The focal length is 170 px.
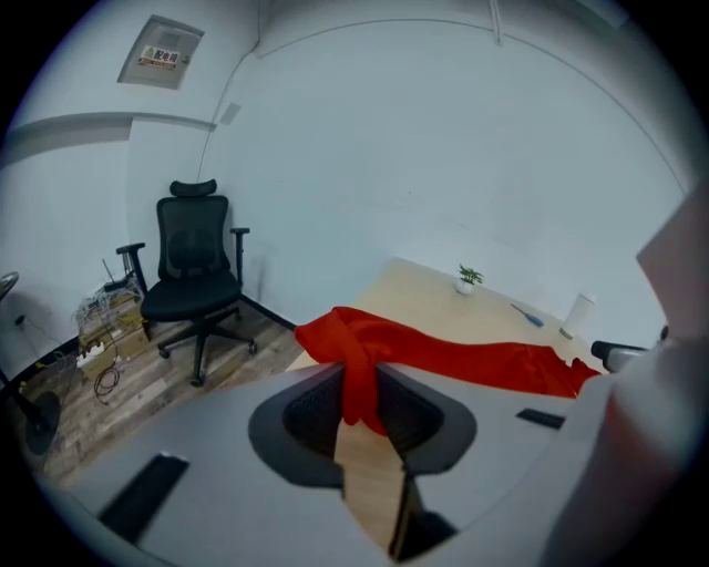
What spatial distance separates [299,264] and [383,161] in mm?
725

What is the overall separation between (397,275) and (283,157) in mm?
932

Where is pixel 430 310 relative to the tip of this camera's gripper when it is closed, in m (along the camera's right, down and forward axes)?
(0.160, 0.011, 0.252)

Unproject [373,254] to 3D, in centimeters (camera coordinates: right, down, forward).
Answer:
(8.3, -13.9, 80.3)

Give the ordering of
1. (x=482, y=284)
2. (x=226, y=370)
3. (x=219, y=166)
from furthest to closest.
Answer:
(x=219, y=166)
(x=226, y=370)
(x=482, y=284)

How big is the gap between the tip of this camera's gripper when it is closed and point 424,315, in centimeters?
26.6

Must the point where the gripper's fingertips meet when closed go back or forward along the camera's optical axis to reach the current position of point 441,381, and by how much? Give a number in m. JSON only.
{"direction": "back", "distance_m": 0.032}

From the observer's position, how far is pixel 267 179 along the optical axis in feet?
2.87

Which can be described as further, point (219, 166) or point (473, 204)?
point (219, 166)

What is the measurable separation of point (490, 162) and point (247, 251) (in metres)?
1.56

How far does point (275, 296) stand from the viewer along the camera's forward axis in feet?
3.88

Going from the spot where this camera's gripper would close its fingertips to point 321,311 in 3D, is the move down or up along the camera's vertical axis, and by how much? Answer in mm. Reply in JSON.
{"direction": "down", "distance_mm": 134}

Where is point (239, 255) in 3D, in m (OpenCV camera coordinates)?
(-0.673, -0.158, 0.843)

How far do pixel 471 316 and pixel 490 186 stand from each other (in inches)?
21.93

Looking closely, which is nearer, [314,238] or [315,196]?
[315,196]

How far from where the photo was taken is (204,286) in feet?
2.48

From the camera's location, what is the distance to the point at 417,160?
1.936ft

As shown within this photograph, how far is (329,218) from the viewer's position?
823mm

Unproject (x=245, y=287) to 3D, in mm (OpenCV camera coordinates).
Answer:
(-979, 42, 1313)

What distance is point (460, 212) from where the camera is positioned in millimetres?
602

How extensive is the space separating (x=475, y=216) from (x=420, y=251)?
28.3 cm

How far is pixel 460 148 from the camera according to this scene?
510 mm

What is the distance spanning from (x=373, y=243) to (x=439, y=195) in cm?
35.9

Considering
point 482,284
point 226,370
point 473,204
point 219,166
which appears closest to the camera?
point 473,204

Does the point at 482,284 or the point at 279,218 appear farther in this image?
the point at 279,218

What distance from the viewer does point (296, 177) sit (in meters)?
0.81

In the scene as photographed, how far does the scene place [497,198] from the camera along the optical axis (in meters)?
0.52
